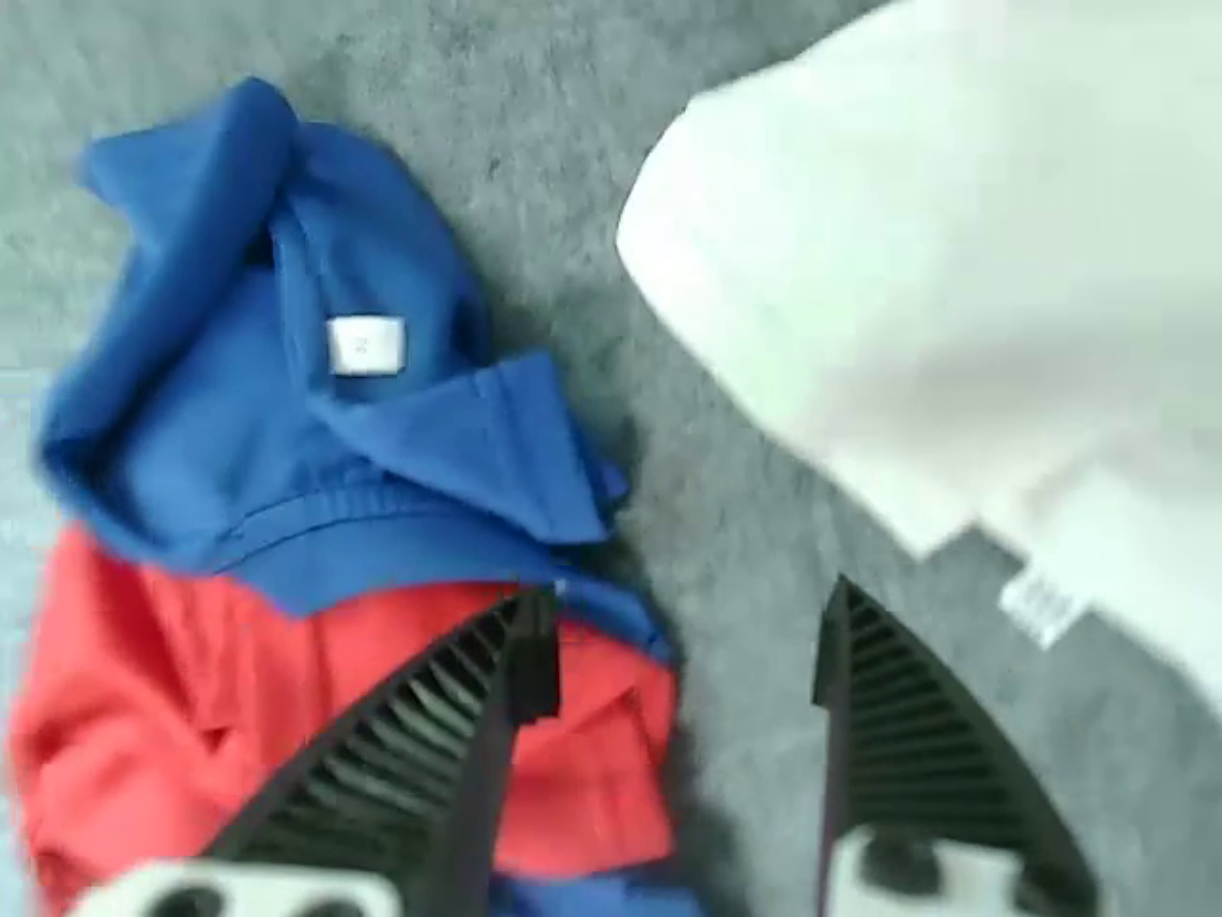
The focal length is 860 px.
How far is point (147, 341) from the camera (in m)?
0.205
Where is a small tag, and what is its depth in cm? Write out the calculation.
Location: (367, 342)
Edge pixels: (329, 345), (403, 345)
Span in the image = 403 − 329 = 74 px
Real span ≈ 1.7 cm
Distance from the camera = focal length × real span ÷ span in the image = 860 × 1.7 ÷ 74 = 19.8 cm
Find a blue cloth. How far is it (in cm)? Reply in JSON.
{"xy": [205, 440], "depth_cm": 19.8}
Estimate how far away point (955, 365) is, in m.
0.184
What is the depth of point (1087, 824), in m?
0.198
